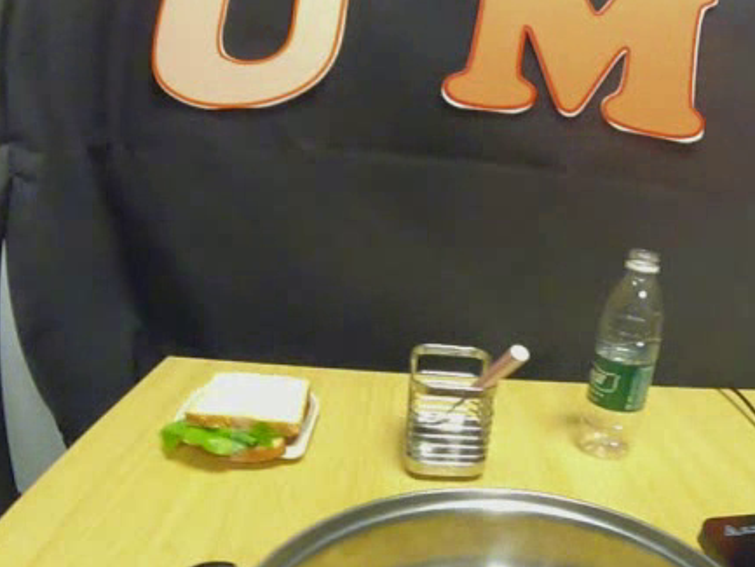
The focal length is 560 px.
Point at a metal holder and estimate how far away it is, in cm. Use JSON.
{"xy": [450, 409], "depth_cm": 49.1}
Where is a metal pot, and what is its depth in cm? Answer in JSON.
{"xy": [520, 534], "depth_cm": 32.9}
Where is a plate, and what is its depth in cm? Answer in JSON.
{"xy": [295, 447], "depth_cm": 50.8}
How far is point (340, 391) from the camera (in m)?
0.662
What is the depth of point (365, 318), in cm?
81.4
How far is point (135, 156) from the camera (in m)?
0.677
